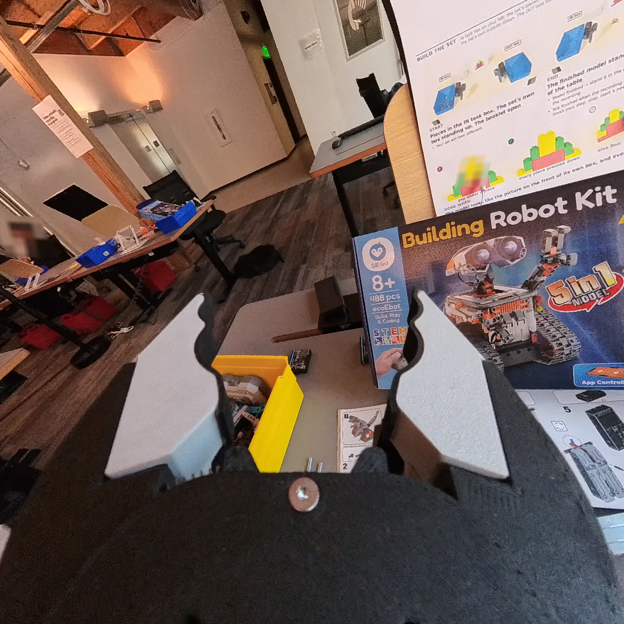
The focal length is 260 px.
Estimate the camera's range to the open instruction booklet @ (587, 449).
27.5 cm.
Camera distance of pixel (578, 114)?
Pixel (578, 114) sits about 31.5 cm away.
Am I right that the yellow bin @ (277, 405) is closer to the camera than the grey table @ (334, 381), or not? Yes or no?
Yes.
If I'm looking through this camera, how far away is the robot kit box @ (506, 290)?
The depth is 30.2 cm.
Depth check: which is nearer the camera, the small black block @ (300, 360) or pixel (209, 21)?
The small black block @ (300, 360) sits closer.
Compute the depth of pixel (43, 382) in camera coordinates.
I'd say 266.1 cm.
